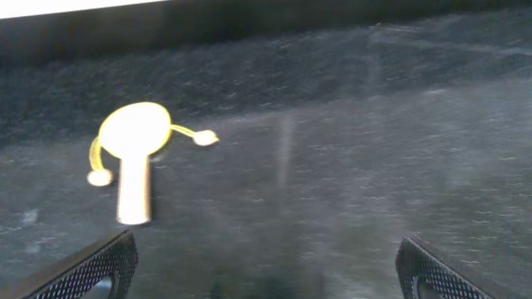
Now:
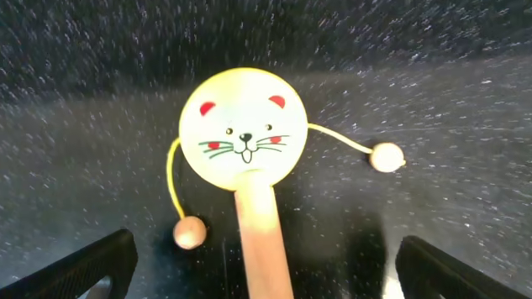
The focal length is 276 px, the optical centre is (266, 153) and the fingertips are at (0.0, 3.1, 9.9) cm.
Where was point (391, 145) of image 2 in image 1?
[208, 131]
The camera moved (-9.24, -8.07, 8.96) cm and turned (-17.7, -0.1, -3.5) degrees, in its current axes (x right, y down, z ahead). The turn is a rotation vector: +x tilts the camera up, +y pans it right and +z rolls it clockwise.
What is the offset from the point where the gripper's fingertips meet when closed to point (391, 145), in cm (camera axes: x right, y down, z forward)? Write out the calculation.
In image 1: (208, 131)
Lens distortion: small
Without the rotation = (208, 131) rotated by (17.7, 0.1, 3.5) degrees = (208, 36)
Parallax in x = 208 − 391 = -183 px
Pixels from centre = 208 − 266 = -58 px
Depth = (focal length × move right − pixels from centre × move ahead) ÷ parallax = (276 × (-9.24) − (-58) × 8.96) ÷ (-183) = (-2550.24 − (-519.68)) ÷ (-183) = -2030.56 ÷ (-183) = 11.1 cm
Right of the camera = (x − centre x) × depth ÷ focal length = (391 − 266) × 11.1 ÷ 276 = 5.0 cm
Down from the camera = (y − centre y) × depth ÷ focal length = (145 − 153) × 11.1 ÷ 276 = -0.3 cm
From the fingertips = (right, down, depth) − fingertips = (5.0, -0.3, 11.1) − (0.0, 3.1, 9.9) = (5.0, -3.4, 1.2) cm
Between the fingers? no
